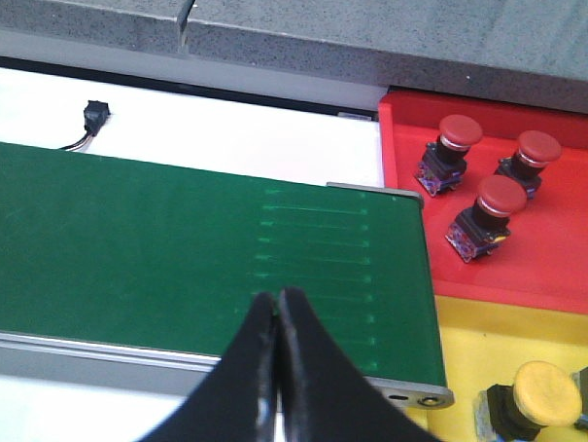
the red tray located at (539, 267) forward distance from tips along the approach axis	28 centimeters.
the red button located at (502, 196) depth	38 centimeters.
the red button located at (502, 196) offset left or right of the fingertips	Right: 17 centimeters.
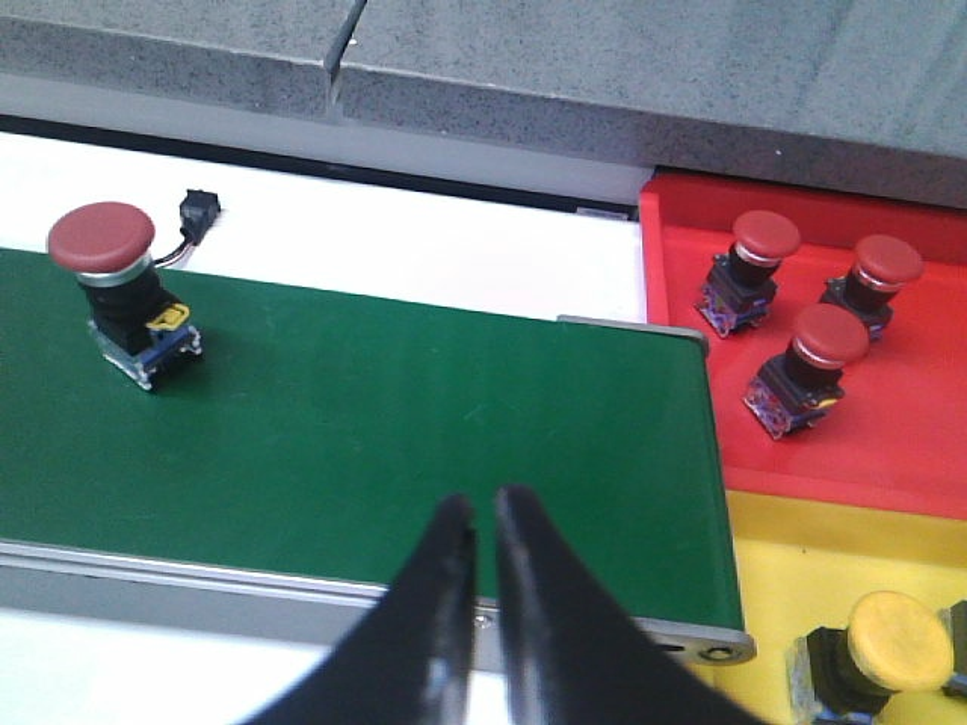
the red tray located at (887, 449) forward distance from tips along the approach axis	28 centimeters.
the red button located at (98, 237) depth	28 centimeters.
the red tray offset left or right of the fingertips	Right: 23 centimeters.
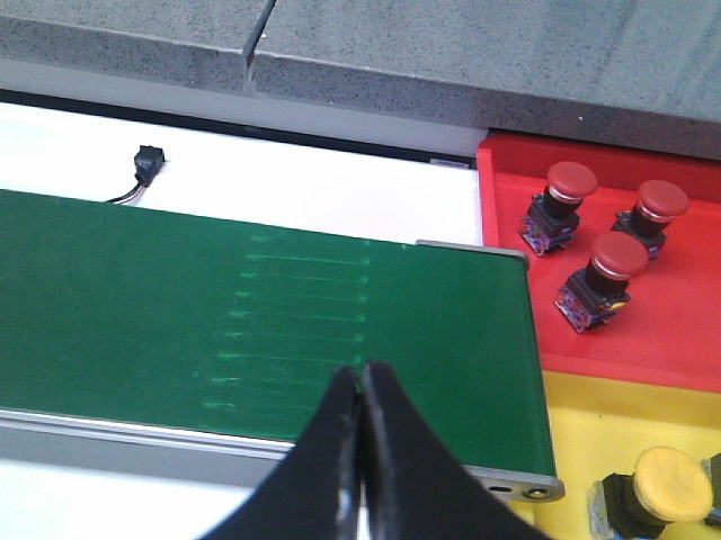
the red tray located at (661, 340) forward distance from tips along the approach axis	28 centimeters.
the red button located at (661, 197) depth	42 centimeters.
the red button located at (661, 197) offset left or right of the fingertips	Right: 22 centimeters.
